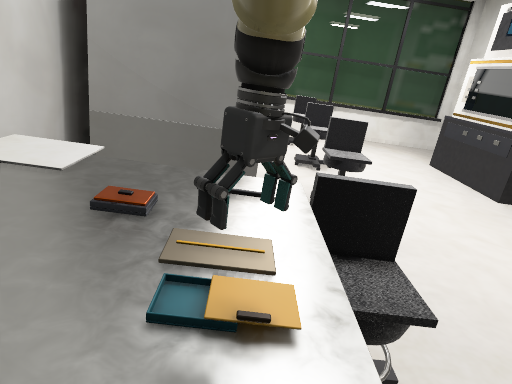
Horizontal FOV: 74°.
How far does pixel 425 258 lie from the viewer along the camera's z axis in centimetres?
253.0

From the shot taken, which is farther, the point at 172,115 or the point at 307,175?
the point at 307,175

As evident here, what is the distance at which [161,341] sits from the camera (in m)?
0.45

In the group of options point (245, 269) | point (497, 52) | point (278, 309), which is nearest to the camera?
point (278, 309)

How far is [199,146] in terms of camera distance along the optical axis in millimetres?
1701

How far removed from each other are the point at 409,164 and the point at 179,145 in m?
5.05

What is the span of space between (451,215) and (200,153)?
3.00m

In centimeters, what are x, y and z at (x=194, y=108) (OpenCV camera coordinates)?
(-29.8, -40.4, 163.7)

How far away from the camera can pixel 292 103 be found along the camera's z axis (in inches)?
287.01

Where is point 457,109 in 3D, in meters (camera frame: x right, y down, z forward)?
(3.188, -1.305, 5.351)

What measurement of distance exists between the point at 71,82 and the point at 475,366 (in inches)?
93.28

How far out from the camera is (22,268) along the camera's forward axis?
553mm

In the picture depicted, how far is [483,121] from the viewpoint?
15.445 ft

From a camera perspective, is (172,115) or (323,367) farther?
(172,115)

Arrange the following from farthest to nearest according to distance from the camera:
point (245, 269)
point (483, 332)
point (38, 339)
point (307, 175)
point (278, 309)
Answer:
point (307, 175) → point (483, 332) → point (245, 269) → point (278, 309) → point (38, 339)

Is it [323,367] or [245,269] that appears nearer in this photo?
[323,367]

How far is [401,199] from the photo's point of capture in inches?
47.84

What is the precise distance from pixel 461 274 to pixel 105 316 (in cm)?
255.0

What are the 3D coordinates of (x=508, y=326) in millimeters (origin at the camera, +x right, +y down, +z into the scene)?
(1410, 751, 1889)

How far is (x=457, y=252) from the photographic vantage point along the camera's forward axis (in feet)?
8.89

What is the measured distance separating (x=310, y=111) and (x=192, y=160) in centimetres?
324.0

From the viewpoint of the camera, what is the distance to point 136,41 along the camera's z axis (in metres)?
1.54

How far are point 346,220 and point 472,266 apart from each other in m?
1.86
